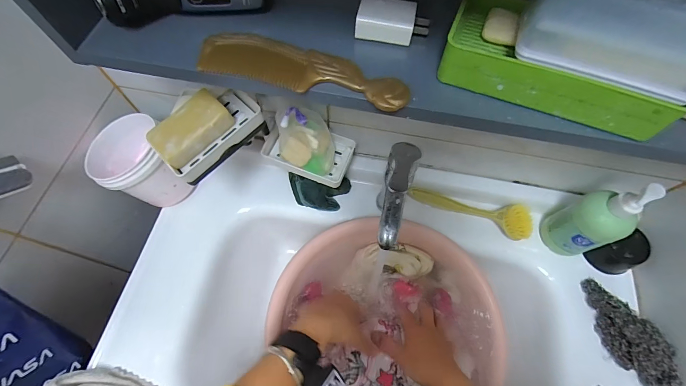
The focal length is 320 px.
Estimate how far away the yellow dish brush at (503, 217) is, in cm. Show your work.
Edge pixels: (412, 187), (530, 235)
Real size across the line of sight ≈ 22.2 cm
Apparent size = √((530 - 412)² + (235 - 187)²) = 127 px
Distance = focal length · real size / apparent size = 320 · 22.2 / 127 = 55.9 cm
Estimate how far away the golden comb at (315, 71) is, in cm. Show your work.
Edge pixels: (201, 47), (410, 94)
Real size across the line of sight ≈ 19.3 cm
Apparent size = √((410 - 201)² + (94 - 47)²) = 214 px
Distance = focal length · real size / apparent size = 320 · 19.3 / 214 = 28.9 cm
